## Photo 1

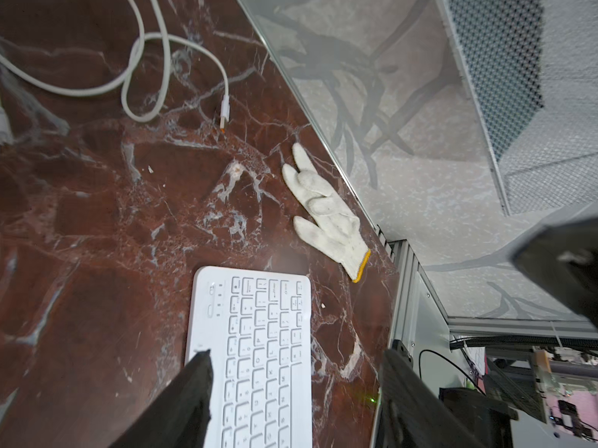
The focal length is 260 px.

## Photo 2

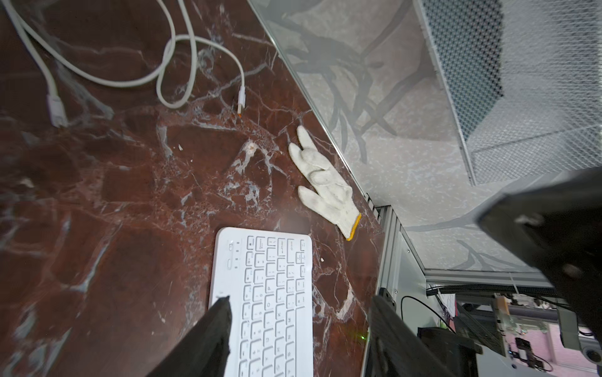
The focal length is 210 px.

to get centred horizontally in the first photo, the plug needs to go right.
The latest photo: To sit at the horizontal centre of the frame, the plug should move right.
